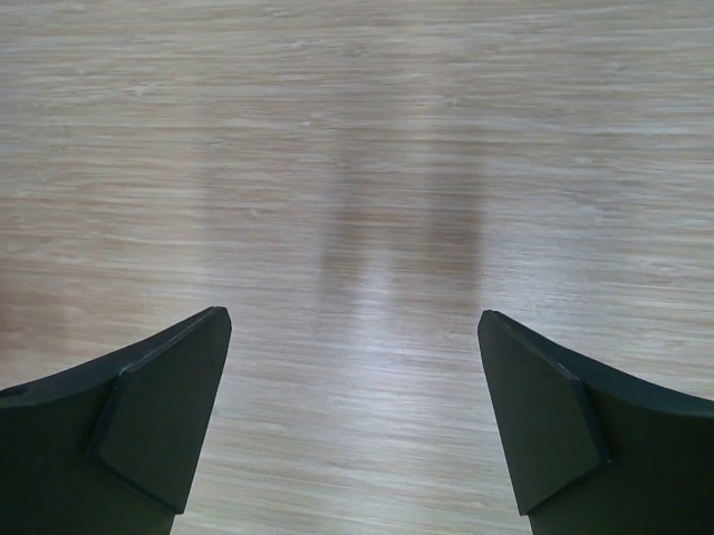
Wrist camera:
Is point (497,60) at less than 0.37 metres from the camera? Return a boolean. True
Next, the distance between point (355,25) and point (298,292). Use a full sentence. As the crow flies, point (355,25) to point (298,292) is 0.146 metres.
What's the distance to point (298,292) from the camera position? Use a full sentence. By my estimate, point (298,292) is 0.249 metres from the camera.
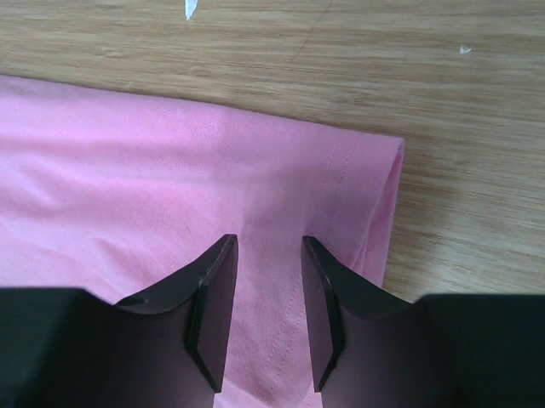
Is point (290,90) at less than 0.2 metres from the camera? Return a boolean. True
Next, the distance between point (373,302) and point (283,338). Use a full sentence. As the crow flies, point (373,302) to point (283,338) is 0.099 metres.
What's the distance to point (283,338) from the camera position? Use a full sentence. By my estimate, point (283,338) is 0.162 metres from the camera.
